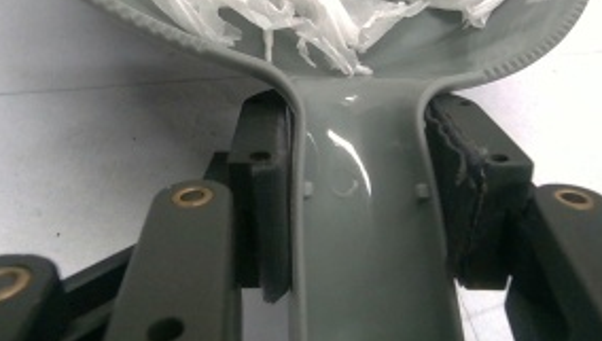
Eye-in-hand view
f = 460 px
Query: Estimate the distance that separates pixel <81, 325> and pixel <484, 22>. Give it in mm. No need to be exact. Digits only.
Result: 123
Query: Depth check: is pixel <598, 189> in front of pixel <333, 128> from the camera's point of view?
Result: no
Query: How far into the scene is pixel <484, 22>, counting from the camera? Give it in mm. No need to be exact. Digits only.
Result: 129
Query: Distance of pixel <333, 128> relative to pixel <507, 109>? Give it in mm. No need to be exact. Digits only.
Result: 111
